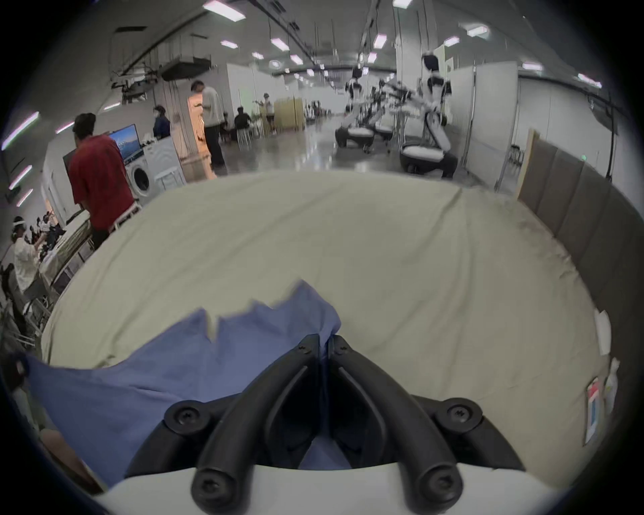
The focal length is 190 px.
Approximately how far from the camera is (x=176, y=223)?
0.483 metres

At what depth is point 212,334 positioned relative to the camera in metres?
0.228

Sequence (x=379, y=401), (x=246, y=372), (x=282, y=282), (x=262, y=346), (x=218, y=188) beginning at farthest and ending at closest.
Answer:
(x=218, y=188) → (x=282, y=282) → (x=262, y=346) → (x=246, y=372) → (x=379, y=401)

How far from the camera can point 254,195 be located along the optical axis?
22.06 inches

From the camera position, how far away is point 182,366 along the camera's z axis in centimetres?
15.8

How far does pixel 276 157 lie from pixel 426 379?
11.899 ft

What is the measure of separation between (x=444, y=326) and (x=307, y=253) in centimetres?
25.7

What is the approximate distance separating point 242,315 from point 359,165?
2531mm

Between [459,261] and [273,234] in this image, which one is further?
[273,234]

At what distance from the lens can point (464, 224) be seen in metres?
0.405

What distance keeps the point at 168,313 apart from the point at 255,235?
23.6 centimetres

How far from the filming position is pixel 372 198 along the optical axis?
504mm

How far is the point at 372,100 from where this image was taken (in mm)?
2563

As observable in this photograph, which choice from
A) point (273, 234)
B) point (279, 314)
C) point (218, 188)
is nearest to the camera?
point (279, 314)

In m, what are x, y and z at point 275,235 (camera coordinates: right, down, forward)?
(-0.097, -0.047, 0.393)

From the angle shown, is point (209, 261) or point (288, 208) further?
point (288, 208)

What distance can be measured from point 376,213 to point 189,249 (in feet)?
1.490

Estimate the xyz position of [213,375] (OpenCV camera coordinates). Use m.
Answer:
(-0.114, 0.124, 0.155)

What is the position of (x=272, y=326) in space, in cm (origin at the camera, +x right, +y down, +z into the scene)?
(-5.7, 8.0, 21.1)

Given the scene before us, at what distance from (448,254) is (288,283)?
0.307m

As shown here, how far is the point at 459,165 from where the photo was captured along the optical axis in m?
2.451

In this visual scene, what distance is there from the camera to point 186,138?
5.297 meters
